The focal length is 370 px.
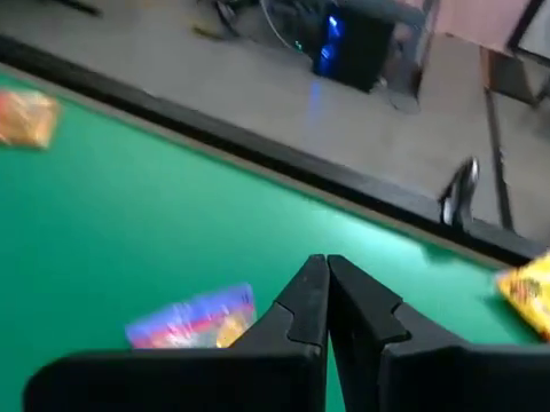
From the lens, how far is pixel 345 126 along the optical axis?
227.2 centimetres

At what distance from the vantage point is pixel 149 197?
0.296 meters

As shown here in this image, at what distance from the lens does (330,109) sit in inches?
94.61

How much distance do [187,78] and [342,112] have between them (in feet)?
3.285

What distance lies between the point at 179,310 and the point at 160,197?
11.6 centimetres

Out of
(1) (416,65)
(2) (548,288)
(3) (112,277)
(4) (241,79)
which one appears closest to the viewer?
(3) (112,277)

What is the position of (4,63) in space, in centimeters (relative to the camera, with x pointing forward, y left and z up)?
(39.6, 27.8, 14.6)

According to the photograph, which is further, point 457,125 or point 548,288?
point 457,125

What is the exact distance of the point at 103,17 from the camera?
2.798 m

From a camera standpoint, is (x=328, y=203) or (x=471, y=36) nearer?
(x=328, y=203)

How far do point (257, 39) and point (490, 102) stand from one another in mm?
2080

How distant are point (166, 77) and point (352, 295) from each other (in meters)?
2.468

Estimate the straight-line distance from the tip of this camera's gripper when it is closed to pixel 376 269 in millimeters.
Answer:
186

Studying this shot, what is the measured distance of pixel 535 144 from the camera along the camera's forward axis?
2.664 meters

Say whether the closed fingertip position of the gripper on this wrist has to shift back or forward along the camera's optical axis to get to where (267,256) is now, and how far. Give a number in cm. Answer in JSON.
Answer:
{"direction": "forward", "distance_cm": 16.5}

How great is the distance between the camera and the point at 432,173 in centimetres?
207.2

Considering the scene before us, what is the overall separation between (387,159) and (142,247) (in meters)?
1.987

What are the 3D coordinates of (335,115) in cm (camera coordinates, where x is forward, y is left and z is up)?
(236.0, -38.7, 58.2)

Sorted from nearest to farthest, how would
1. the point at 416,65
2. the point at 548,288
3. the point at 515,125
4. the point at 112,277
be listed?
the point at 112,277, the point at 548,288, the point at 515,125, the point at 416,65

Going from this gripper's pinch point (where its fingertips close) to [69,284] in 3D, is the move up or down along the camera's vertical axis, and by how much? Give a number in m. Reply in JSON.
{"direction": "down", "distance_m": 0.028}

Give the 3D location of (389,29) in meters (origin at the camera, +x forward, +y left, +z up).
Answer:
(2.437, -0.764, 1.185)

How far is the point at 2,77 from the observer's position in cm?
37.6

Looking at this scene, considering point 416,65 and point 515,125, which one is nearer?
point 515,125

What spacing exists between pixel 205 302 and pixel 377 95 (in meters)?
2.769

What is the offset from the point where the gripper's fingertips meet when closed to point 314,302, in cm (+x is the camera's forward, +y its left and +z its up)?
(-3.5, 0.9, 0.0)

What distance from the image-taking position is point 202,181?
1.053ft

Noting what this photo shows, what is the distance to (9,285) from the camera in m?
0.222
